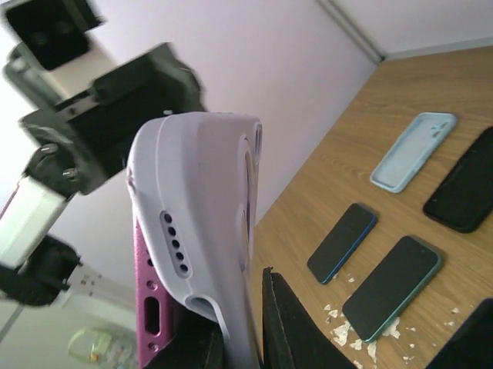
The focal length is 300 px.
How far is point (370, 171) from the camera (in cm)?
56.7
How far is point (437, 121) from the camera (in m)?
0.492
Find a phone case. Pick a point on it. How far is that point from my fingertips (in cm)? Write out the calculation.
Where the fingertips would meet: pixel (249, 289), depth ≈ 9.6 cm
Phone case: pixel (428, 128), depth ≈ 50.0 cm
Ahead = object depth - fingertip depth = 50.0 - 9.6 = 40.4 cm
Right of the fingertips ≈ 30.2 cm
Down from the fingertips ≈ -12.8 cm
Distance = √(ahead² + right² + down²) = √(40.4² + 30.2² + (-12.8)²) = 52.0 cm
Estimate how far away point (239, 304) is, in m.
0.061
